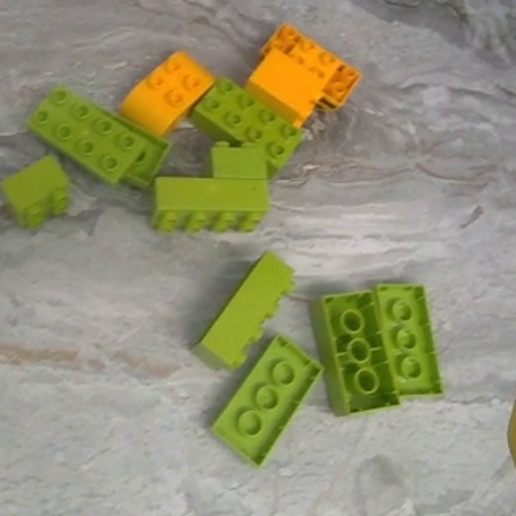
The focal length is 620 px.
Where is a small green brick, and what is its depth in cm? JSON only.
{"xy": [254, 418], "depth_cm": 32.5}
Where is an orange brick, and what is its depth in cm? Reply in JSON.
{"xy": [174, 87], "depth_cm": 38.3}
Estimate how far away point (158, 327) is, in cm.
34.3
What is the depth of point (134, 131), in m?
0.37
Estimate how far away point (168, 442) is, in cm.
32.0
